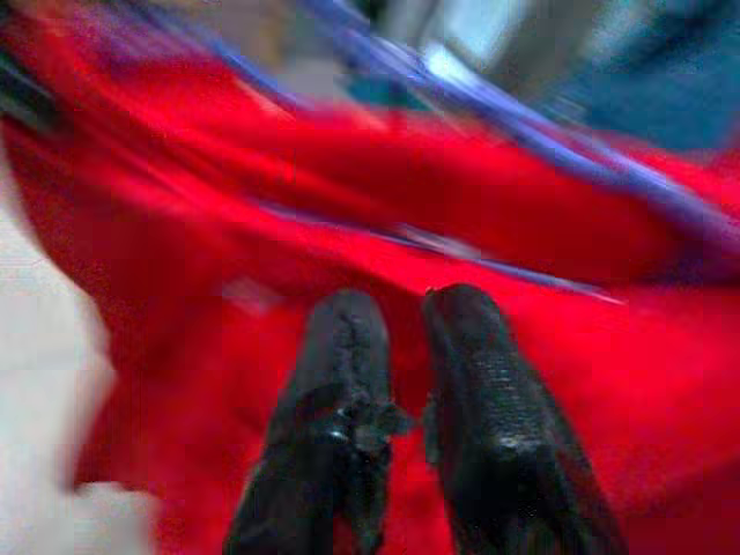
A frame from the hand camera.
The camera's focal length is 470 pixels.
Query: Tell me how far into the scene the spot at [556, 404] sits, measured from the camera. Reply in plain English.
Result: The camera is separated from the spot at [556, 404] by 0.065 meters.
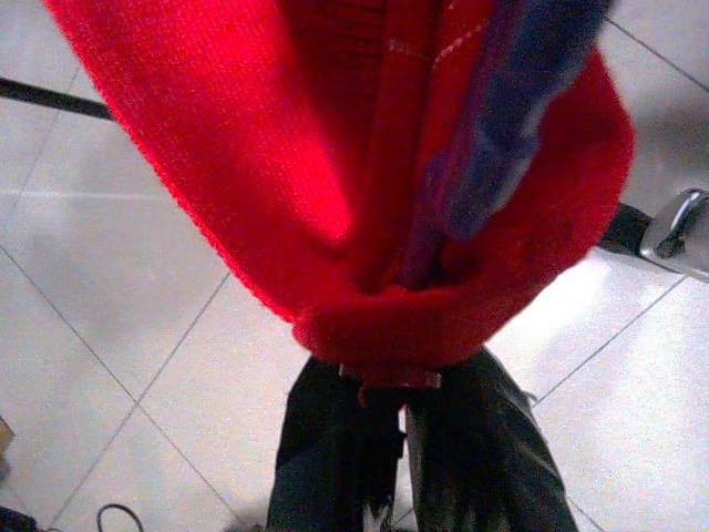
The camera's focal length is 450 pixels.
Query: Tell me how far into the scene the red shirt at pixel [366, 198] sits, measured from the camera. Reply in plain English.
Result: The camera is separated from the red shirt at pixel [366, 198] by 0.088 meters.
